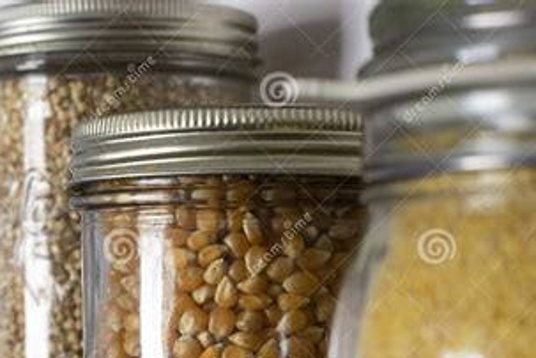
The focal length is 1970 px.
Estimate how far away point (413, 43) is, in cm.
49.9
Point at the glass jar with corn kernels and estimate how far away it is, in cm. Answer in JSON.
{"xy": [214, 287], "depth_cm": 59.0}
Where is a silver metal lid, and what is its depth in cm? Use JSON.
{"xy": [220, 142], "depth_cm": 59.3}
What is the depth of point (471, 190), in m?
0.483
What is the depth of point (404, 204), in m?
0.500
